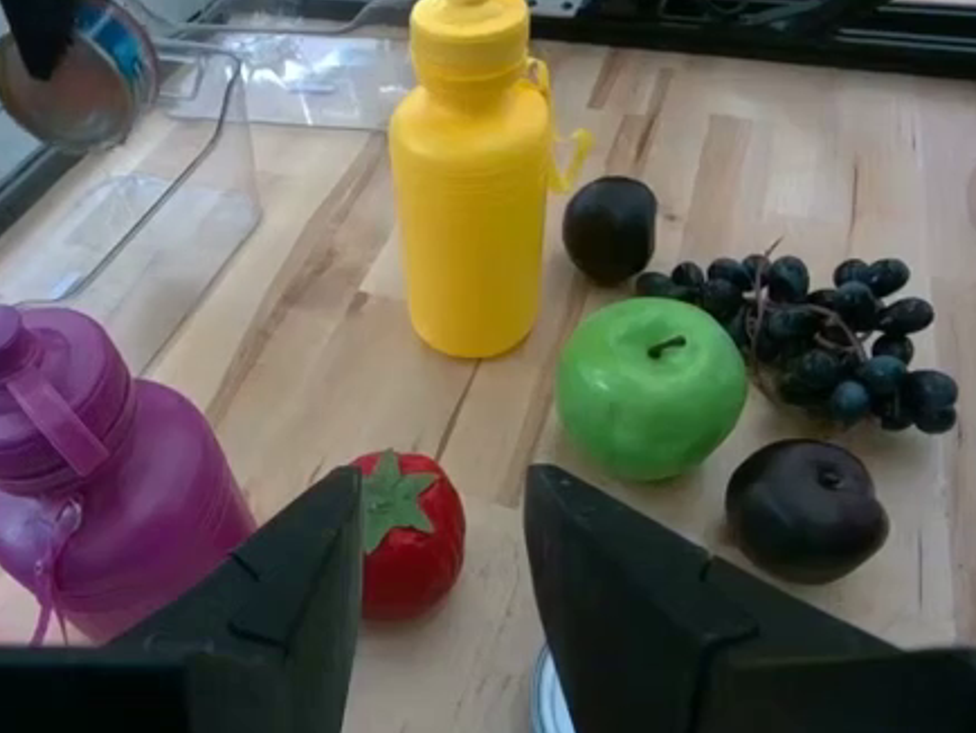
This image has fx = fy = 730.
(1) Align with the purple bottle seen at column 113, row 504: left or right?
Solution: left
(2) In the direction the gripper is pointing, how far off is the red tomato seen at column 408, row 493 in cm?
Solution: 15.4
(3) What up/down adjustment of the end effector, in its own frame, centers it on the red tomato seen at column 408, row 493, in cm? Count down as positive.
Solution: 8.9
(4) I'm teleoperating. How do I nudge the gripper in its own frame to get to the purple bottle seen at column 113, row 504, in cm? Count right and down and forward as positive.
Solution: [-8.3, 4.7, 7.4]
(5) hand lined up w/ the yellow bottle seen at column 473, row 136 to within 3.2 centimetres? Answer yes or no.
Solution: No.
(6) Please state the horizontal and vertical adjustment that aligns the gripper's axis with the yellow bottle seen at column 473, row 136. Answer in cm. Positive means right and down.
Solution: [2.7, -4.1]
